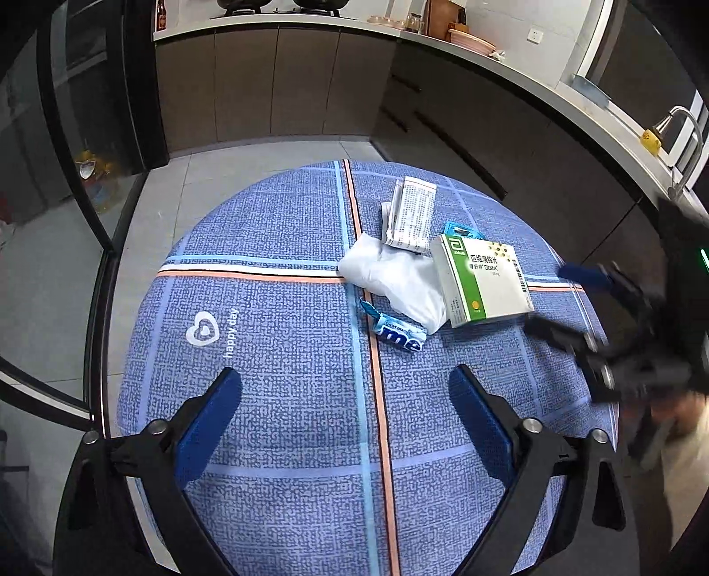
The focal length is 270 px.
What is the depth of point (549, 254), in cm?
32.3
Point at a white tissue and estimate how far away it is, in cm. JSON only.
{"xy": [404, 277], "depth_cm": 21.1}
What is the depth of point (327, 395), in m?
0.177
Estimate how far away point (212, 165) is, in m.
1.172
